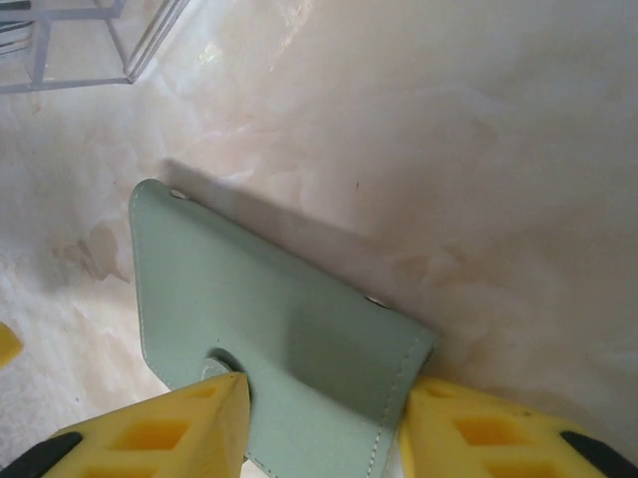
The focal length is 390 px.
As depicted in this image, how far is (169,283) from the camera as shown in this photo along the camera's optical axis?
0.128m

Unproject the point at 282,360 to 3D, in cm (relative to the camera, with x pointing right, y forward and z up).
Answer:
(-1.0, 10.2, -3.1)

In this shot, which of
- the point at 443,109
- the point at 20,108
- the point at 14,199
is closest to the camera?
the point at 443,109

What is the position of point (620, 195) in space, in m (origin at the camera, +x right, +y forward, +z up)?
(0.051, 0.065, 0.008)

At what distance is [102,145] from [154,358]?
89mm

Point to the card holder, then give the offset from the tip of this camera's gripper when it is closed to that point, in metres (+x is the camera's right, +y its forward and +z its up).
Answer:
(290, 330), offset (-0.008, 0.005, 0.014)

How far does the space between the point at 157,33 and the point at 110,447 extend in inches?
4.67

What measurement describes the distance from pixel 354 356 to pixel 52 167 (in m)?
0.184

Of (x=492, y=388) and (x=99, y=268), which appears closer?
(x=492, y=388)

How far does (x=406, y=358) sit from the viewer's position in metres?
0.082

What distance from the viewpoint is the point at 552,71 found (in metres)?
0.067

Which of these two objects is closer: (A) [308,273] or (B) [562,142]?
(B) [562,142]

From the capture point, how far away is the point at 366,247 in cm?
9.7

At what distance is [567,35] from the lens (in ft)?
0.212

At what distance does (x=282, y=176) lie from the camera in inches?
4.22

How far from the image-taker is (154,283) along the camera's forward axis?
0.135 meters

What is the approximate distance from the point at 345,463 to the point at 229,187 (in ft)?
0.272

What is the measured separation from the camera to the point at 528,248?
7.6 centimetres
